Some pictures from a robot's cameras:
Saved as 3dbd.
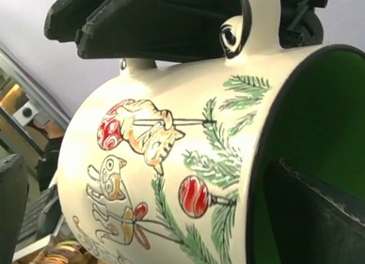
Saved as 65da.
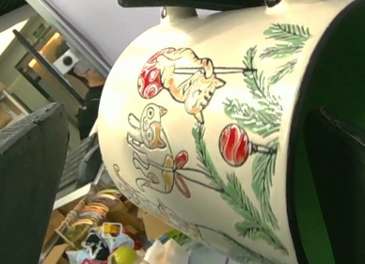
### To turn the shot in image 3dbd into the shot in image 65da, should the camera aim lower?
yes

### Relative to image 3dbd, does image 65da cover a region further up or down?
down

